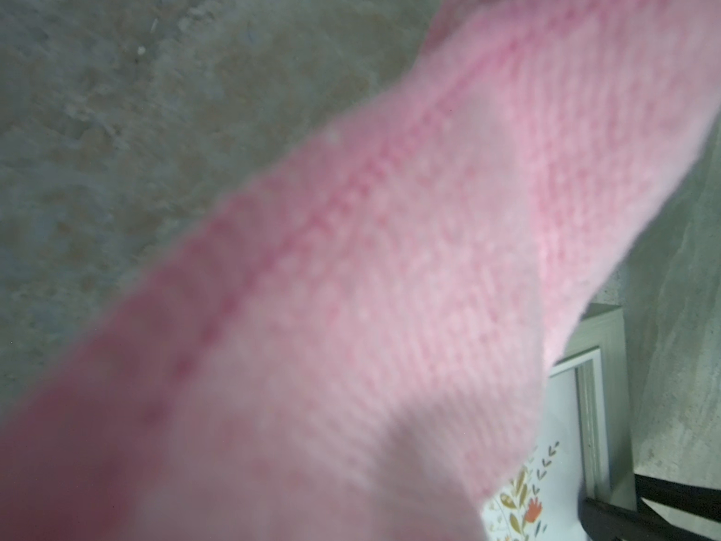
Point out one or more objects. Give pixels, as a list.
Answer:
- cloth [406, 279]

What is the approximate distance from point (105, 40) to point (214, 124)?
34 mm

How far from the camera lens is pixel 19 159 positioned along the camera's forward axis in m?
0.087

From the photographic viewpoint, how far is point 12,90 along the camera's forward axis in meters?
0.087

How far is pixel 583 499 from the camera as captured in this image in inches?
6.72

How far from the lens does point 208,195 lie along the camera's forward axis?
10.5cm

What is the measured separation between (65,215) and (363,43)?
11.5 cm

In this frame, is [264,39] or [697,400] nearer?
[264,39]

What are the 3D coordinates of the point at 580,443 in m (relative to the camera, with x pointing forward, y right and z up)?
(0.172, 0.123, -0.090)

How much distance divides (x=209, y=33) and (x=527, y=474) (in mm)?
223

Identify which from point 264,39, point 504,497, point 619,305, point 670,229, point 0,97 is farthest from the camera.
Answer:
point 670,229

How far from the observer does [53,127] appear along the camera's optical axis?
0.295 ft

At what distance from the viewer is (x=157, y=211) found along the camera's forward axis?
100mm

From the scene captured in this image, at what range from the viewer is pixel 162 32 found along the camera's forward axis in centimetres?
9.9

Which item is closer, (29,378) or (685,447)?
(29,378)

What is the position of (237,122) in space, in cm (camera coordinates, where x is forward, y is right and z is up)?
(10.8, -4.2, 4.7)

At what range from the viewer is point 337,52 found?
0.120 m

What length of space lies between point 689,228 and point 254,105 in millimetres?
294
